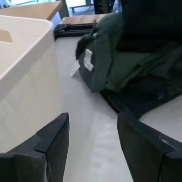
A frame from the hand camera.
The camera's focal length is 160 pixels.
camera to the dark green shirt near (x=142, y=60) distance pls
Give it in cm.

Depth: 32.7 centimeters.

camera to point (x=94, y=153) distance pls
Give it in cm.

Depth: 31.2 centimeters.

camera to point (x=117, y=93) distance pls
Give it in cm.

Depth: 40.1 centimeters.

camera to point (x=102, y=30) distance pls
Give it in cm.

Depth: 35.1 centimeters.

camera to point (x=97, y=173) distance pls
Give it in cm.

Depth: 28.5 centimeters.

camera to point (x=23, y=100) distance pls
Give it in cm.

Depth: 22.0 centimeters.

